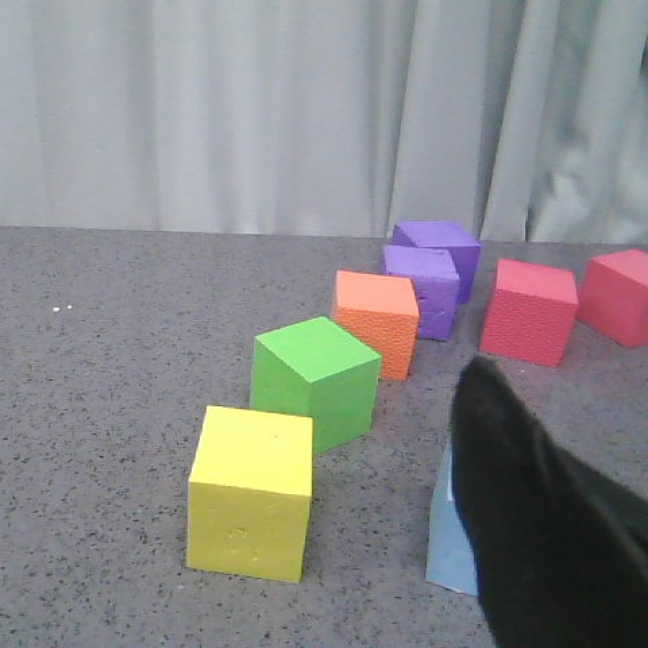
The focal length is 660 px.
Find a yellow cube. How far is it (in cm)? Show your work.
Location: (250, 482)
Edges: (239, 574), (259, 411)
Apparent span = √((259 - 239)² + (574 - 411)²) = 164 px
Real span ≈ 8.4 cm
Distance = focal length · real span / apparent span = 660 · 8.4 / 164 = 33.8 cm
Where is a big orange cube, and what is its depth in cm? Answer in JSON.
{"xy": [375, 307], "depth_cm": 48.9}
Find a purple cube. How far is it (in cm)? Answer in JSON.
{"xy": [442, 235], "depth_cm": 61.8}
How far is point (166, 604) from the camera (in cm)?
33.2
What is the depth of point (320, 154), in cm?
71.8
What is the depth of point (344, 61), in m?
0.674
